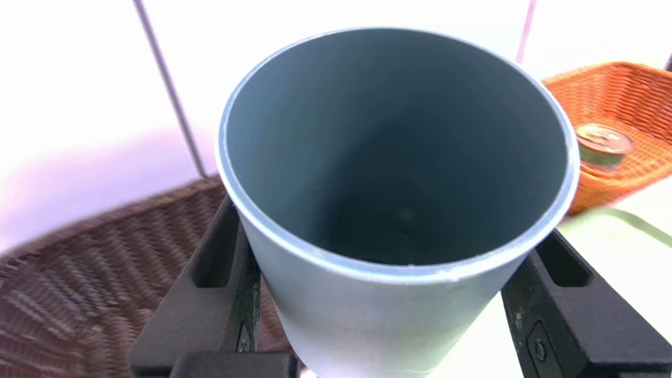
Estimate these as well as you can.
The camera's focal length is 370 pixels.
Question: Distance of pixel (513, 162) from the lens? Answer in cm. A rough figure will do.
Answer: Approx. 9 centimeters

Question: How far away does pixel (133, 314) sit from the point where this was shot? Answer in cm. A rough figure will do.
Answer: Approx. 35 centimeters

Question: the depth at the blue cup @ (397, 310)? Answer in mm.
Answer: Approx. 62 millimeters

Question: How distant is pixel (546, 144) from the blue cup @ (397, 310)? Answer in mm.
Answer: Approx. 48 millimeters

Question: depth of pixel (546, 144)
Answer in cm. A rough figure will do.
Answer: Approx. 8 centimeters

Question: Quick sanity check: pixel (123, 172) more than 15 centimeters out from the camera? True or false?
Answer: True

